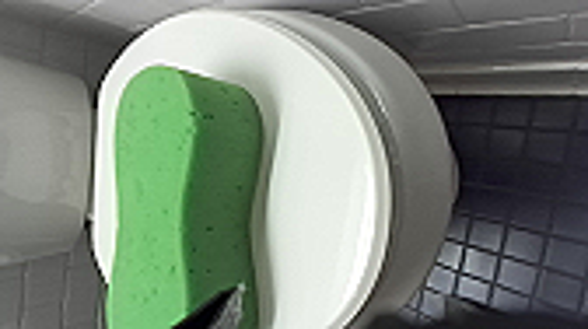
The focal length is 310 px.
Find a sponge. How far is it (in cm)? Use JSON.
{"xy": [190, 131], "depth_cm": 19.3}
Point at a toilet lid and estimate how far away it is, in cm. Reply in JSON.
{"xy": [323, 197], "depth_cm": 19.9}
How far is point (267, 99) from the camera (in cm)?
23.4
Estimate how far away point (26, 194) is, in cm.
48.5
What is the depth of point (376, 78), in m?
0.201
